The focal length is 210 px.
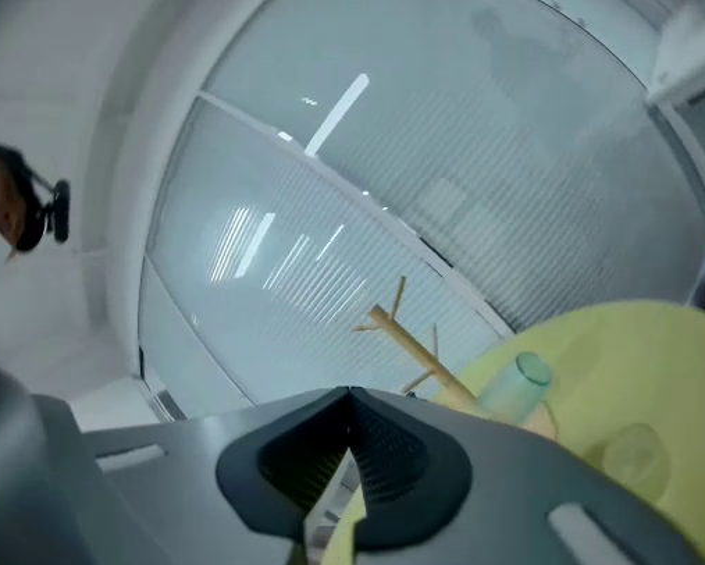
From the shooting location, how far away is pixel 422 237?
56.0 cm

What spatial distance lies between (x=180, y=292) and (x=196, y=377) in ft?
1.827

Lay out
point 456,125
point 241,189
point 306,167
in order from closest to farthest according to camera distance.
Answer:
1. point 456,125
2. point 306,167
3. point 241,189

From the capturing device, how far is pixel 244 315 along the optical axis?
842 mm

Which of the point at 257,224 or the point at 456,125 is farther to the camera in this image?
the point at 257,224

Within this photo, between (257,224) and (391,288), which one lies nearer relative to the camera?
(391,288)

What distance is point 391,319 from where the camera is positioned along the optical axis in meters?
0.282

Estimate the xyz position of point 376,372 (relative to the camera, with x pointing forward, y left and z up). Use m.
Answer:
(0.697, -0.081, -0.315)

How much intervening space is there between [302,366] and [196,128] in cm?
124.5

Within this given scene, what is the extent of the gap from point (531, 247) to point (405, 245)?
0.361 metres

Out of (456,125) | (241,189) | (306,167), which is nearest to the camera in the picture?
(456,125)

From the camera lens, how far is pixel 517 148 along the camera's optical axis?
0.415m

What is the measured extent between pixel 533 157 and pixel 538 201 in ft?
0.398

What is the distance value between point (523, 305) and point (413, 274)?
1.113 feet

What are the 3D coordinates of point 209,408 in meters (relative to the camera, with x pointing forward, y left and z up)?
(1.138, 0.975, -0.843)

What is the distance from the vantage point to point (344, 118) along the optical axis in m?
0.555

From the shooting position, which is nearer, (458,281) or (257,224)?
(458,281)

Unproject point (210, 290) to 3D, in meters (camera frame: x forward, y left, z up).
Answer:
(0.889, 0.669, -0.034)

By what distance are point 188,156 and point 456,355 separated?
1471 millimetres

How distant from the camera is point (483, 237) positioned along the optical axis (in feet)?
1.656

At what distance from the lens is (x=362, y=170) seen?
577mm

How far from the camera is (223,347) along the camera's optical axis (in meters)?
0.934

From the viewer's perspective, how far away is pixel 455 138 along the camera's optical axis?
46.9 centimetres
